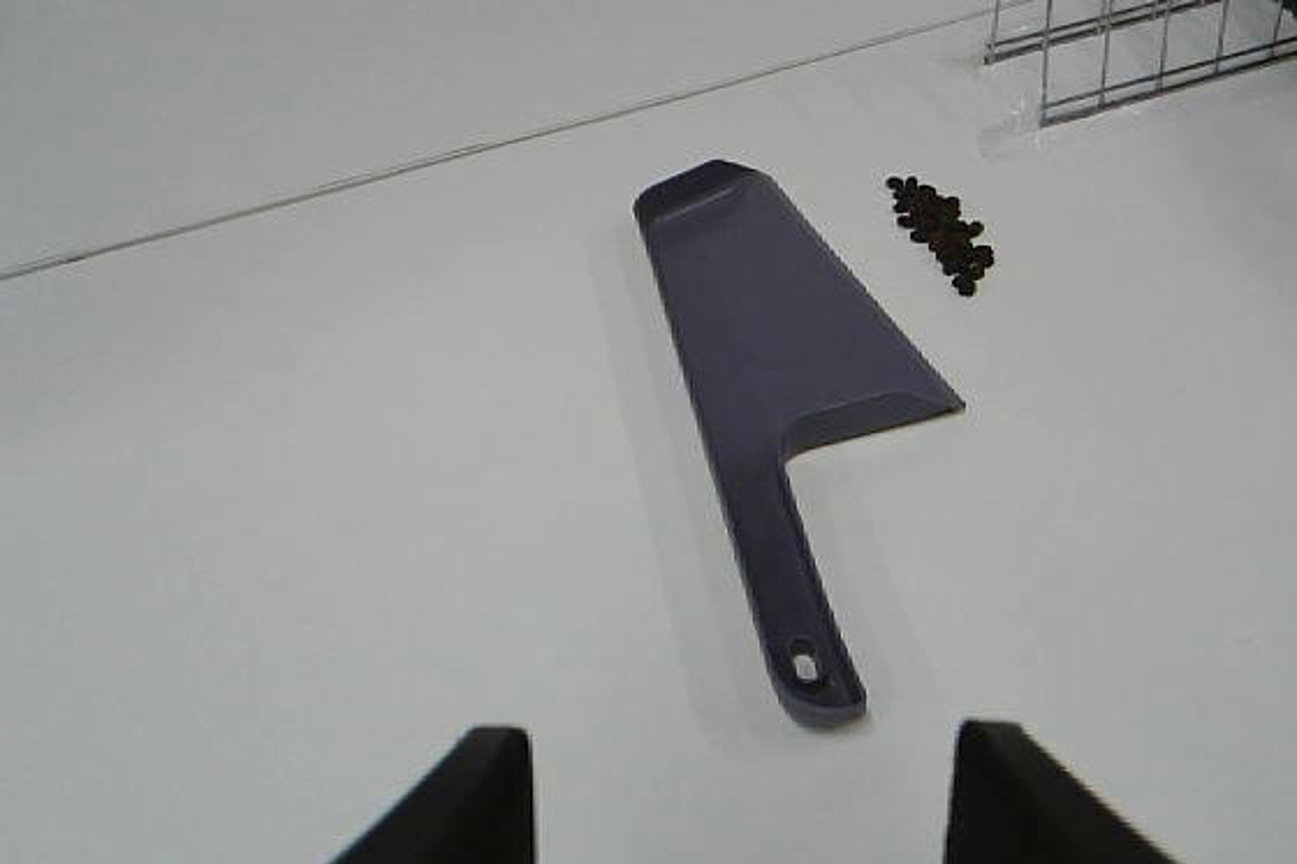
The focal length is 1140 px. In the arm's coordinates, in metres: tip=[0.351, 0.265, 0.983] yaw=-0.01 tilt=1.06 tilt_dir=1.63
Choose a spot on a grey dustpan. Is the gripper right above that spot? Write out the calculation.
Grey dustpan: at (783, 399)
Spot straight below the gripper: below the picture
Gap right in the picture ≈ -0.001 m
Gap up in the picture ≈ 0.316 m
Picture right, in the arm's axes = (cos(yaw), sin(yaw)) = (cos(-0.01), sin(-0.01)) = (1.000, -0.010)
Picture up, in the arm's axes = (-sin(yaw), cos(yaw)) = (0.010, 1.000)
Move = gap right × picture right + gap up × picture up = -0.001 × (1.000, -0.010) + 0.316 × (0.010, 1.000) = (0.002, 0.316) m
Target = tip + move = (0.351, 0.265) + (0.002, 0.316) = (0.353, 0.581) m
Distance to move = √(0.002² + 0.316²) = 0.316 m
Lined up (within 0.02 m)? 0.316 ≥ 0.02, so no
